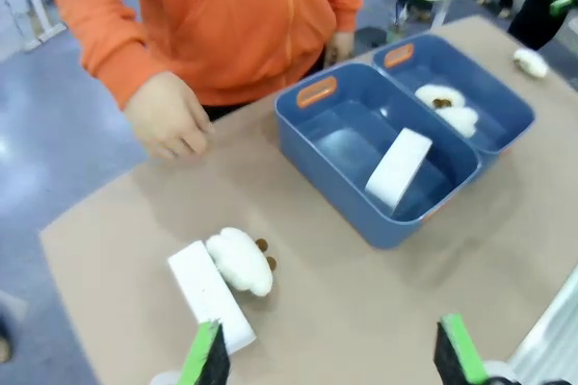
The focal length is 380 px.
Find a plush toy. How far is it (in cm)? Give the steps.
Location: (239, 258)
Endpoints: (226, 228), (263, 295)
Size in the image = √((263 − 226)² + (295 − 228)²) = 77 px
Physical size ≈ 10.1 cm
Distance = focal length × physical size / size in the image = 380 × 10.1 / 77 = 49.8 cm
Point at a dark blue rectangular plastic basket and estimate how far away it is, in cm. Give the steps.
Location: (340, 118)
Endpoints: (308, 79), (433, 209)
Size in the image = √((433 − 308)² + (209 − 79)²) = 180 px
Physical size ≈ 28.5 cm
Distance = focal length × physical size / size in the image = 380 × 28.5 / 180 = 60.2 cm
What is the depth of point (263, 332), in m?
0.47
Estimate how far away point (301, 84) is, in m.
0.56
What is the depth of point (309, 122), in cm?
62.8
